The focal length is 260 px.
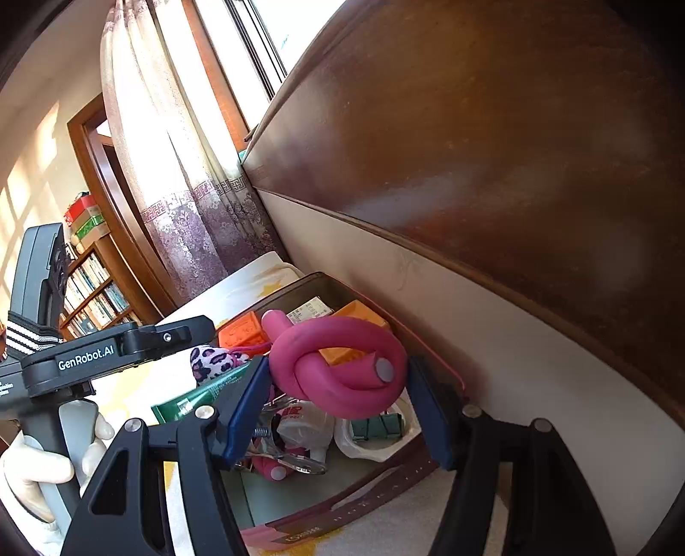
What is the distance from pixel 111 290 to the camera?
1308 mm

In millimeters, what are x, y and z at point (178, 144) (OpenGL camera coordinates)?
(-579, 542, -723)

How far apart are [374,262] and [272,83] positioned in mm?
537

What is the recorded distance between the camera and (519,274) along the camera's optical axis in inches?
2.54

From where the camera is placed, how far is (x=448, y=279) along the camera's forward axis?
0.123 metres

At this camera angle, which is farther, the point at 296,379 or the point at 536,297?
the point at 296,379

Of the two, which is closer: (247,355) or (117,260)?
(247,355)

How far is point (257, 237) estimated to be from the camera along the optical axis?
99.7 centimetres

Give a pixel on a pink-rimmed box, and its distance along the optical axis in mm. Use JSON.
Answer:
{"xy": [326, 509], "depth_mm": 95}

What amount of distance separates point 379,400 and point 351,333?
30 millimetres

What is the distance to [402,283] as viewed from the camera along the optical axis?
0.588ft

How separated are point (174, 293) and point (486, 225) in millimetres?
2142

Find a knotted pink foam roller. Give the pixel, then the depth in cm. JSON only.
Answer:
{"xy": [343, 372], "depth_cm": 10.4}

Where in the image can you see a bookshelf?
(94,291)

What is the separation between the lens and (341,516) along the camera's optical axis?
0.358 ft

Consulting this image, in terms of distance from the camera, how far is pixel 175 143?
71.7 centimetres

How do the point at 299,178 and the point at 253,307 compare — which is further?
the point at 253,307

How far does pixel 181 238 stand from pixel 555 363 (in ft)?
3.085

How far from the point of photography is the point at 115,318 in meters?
1.363

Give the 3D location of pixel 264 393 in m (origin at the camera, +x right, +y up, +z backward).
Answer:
(-0.029, -0.041, -0.098)
